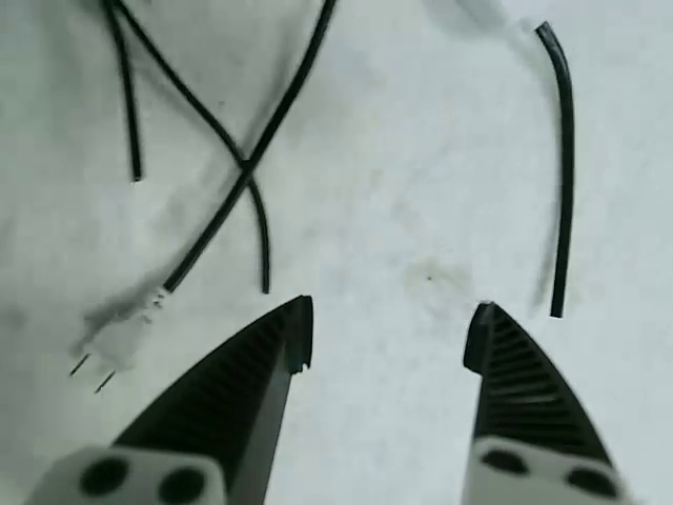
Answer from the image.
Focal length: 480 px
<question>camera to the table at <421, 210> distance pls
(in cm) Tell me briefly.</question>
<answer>The table at <421, 210> has a depth from the camera of 20.9 centimeters.</answer>
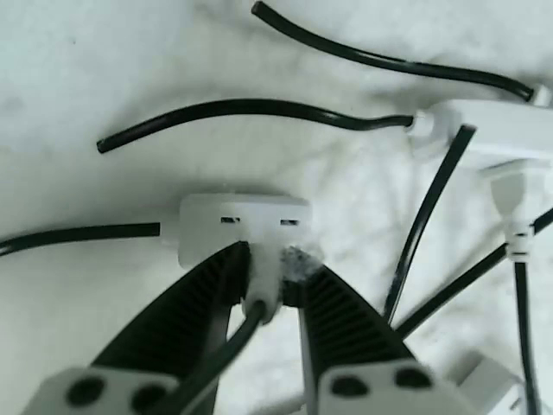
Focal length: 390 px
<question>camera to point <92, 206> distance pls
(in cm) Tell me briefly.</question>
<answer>Point <92, 206> has a depth from the camera of 15.7 centimeters.</answer>
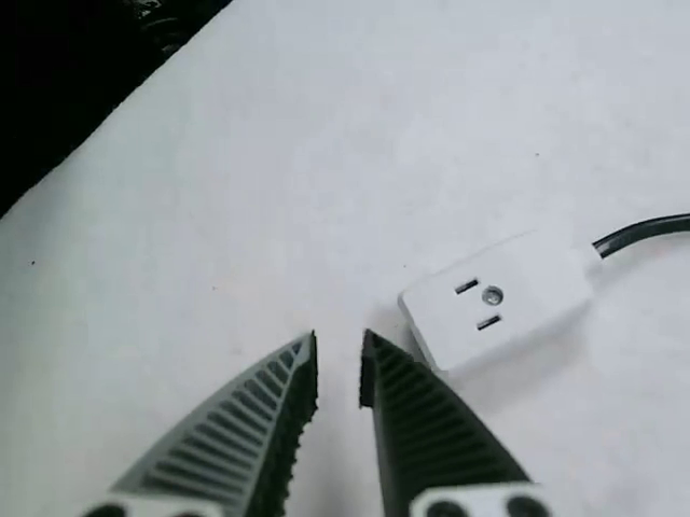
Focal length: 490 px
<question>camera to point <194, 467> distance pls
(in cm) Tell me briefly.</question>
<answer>Point <194, 467> has a depth from the camera of 8.7 centimeters.</answer>
